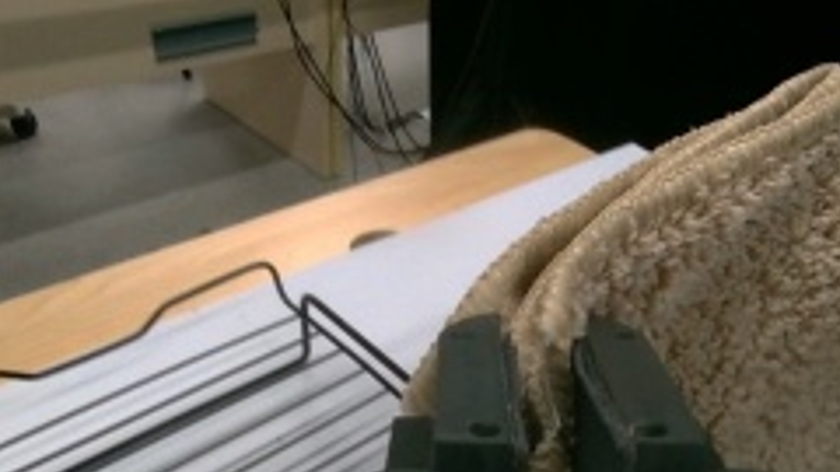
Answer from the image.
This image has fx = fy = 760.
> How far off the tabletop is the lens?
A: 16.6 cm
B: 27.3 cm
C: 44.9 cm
B
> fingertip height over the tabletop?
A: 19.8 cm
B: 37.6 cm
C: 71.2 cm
A
